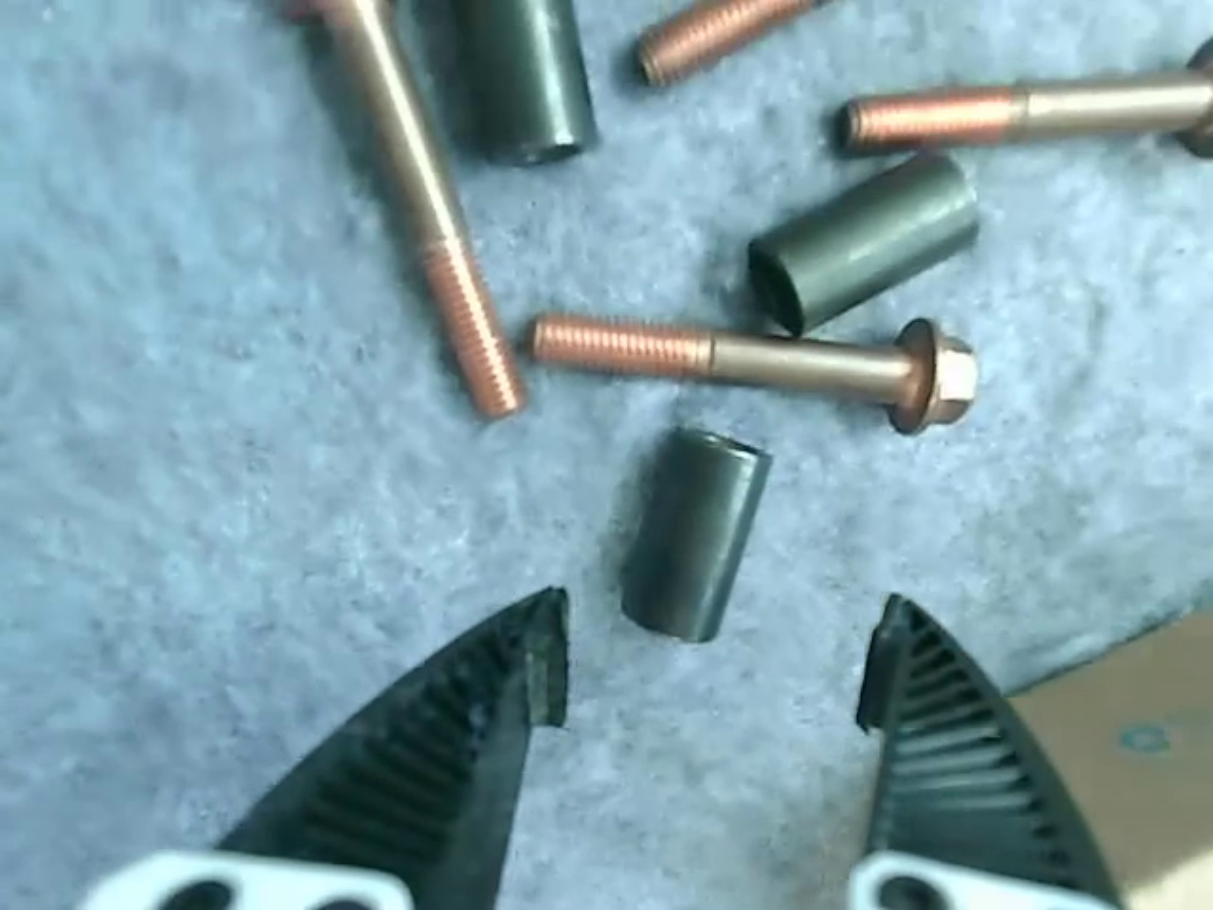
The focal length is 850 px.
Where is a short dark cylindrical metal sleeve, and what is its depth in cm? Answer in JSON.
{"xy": [698, 531], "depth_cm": 14.2}
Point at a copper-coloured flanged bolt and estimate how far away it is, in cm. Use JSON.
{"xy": [759, 353], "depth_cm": 14.3}
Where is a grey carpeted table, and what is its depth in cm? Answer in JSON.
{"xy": [190, 474], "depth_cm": 14.0}
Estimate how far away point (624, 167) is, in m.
0.14
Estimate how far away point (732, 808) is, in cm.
16.8
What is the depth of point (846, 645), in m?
0.17
